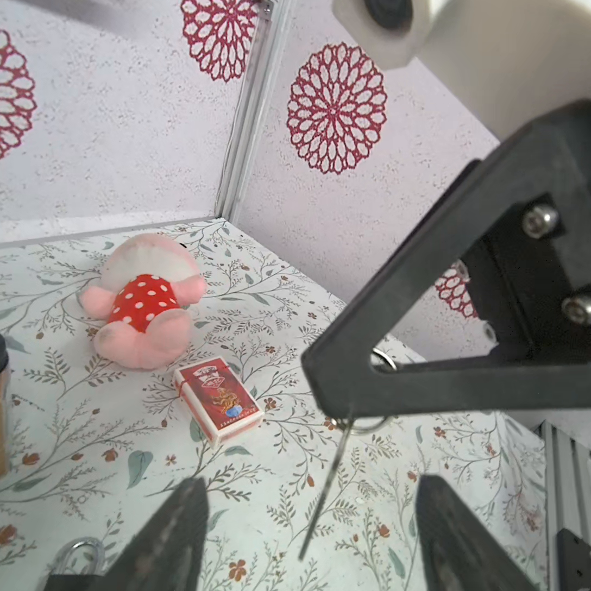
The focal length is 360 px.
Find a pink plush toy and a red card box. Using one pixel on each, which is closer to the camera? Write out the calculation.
Pink plush toy: at (153, 280), depth ≈ 42.1 cm
Red card box: at (225, 411), depth ≈ 37.0 cm
Comparison: 37.0 < 42.1
Closer to the camera: red card box
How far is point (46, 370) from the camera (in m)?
0.357
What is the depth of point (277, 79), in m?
0.718
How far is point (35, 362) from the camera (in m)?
0.361
